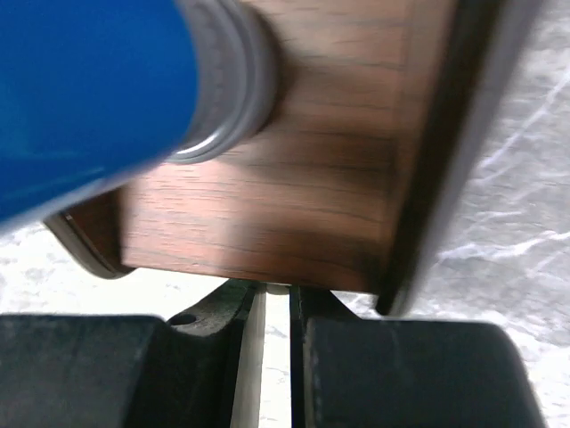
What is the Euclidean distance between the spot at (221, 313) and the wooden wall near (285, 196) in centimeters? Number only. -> 3.1
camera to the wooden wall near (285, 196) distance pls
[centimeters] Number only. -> 8.1
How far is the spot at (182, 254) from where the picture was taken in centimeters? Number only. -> 9.0
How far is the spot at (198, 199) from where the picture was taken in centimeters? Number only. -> 8.4
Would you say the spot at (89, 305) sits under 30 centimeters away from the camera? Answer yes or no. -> Yes.
